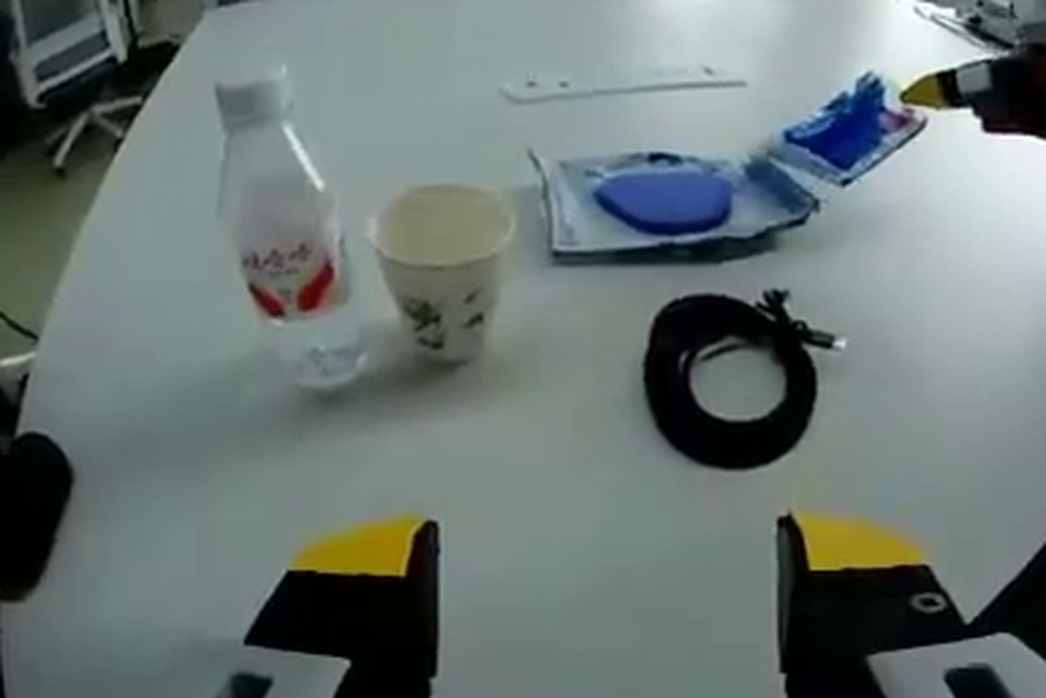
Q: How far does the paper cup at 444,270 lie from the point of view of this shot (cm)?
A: 25.7 cm
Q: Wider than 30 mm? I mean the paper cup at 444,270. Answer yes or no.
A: yes
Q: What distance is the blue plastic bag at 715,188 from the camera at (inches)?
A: 17.6 in
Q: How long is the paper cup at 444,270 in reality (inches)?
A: 3.4 in
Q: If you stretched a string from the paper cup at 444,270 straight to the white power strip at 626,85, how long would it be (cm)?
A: 42.1 cm
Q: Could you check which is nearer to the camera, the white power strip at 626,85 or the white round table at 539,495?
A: the white round table
